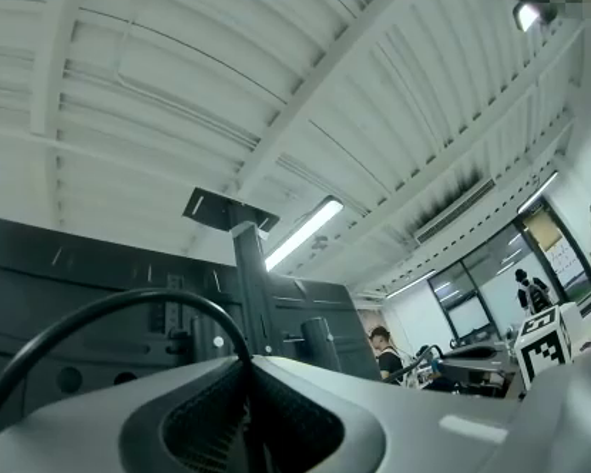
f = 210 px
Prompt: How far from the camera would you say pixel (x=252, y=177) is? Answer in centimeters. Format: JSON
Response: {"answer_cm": 154.7}

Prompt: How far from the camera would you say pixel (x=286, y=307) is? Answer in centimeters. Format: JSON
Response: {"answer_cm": 55.0}

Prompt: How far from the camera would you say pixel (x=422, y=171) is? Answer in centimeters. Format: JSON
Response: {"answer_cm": 231.1}

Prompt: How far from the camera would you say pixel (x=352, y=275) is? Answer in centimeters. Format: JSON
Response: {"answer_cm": 406.3}

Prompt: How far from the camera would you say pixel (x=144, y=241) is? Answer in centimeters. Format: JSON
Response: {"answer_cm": 186.7}

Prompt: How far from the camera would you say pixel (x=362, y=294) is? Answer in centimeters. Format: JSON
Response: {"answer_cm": 466.1}

